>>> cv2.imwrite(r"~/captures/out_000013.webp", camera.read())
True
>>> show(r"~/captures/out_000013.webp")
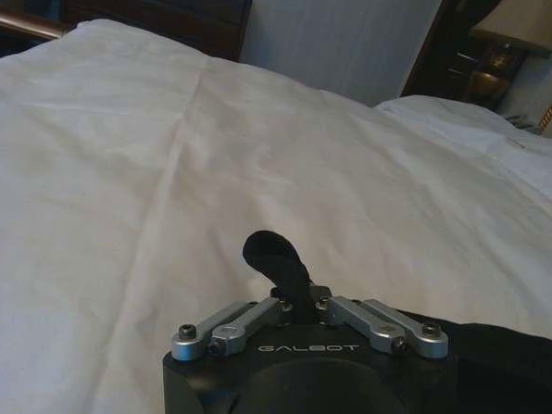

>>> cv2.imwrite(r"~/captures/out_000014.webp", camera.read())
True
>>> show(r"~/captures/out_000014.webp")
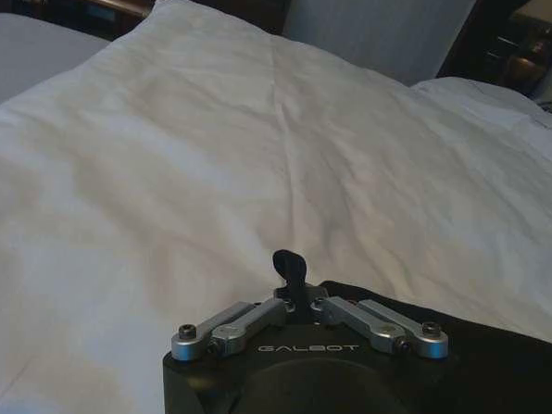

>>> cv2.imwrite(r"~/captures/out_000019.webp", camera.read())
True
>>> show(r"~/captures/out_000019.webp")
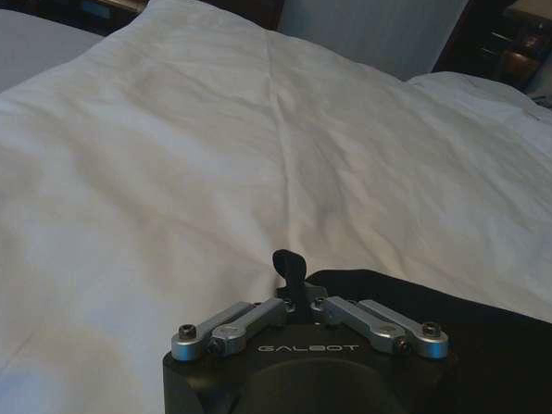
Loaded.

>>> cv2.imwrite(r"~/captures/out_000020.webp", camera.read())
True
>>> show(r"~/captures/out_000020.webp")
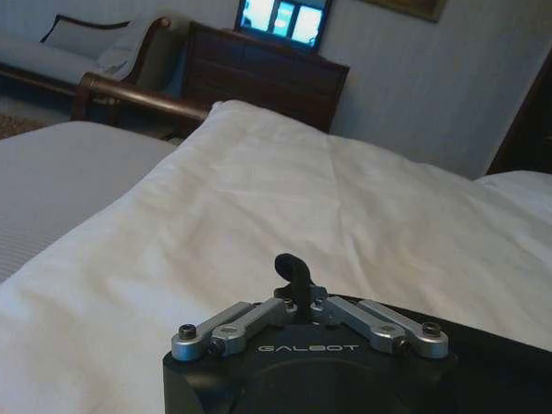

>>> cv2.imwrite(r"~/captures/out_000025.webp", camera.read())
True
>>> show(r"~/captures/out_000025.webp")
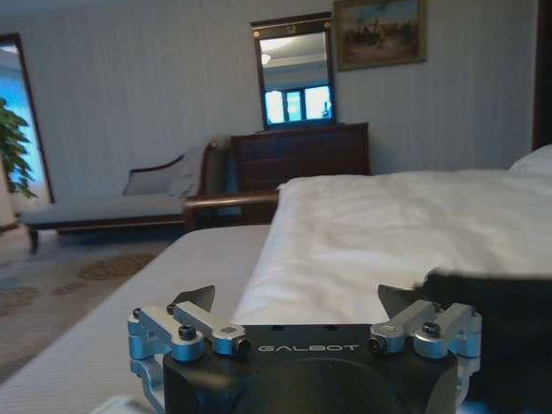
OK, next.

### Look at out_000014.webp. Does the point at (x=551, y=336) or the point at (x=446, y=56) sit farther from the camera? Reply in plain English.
Depth comparison of the point at (x=551, y=336) and the point at (x=446, y=56): the farther is the point at (x=446, y=56).

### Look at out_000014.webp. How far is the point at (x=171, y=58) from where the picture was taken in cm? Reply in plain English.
The distance from the camera to the point at (x=171, y=58) is 65.3 cm.

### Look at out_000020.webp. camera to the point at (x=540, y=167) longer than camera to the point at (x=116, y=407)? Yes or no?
Yes.

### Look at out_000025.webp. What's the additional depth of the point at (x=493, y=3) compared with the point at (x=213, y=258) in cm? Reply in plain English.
The depth of the point at (x=493, y=3) minus the depth of the point at (x=213, y=258) comes out to 196.3 cm.

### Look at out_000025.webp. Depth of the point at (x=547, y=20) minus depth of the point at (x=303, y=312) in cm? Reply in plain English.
The front-to-back separation from the point at (x=303, y=312) back to the point at (x=547, y=20) is 261.3 cm.

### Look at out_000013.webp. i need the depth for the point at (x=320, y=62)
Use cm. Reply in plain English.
The estimated depth of the point at (x=320, y=62) from the camera is 312.0 cm.

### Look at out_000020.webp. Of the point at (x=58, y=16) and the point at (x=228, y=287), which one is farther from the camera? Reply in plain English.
Of the point at (x=228, y=287) and the point at (x=58, y=16), the one with the larger depth is the point at (x=58, y=16).

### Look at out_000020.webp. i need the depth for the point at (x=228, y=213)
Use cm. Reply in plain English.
The camera sees the point at (x=228, y=213) at a depth of 46.6 cm.

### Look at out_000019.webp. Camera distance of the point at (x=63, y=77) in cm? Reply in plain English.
The point at (x=63, y=77) lies at roughly 41.3 cm from the camera.

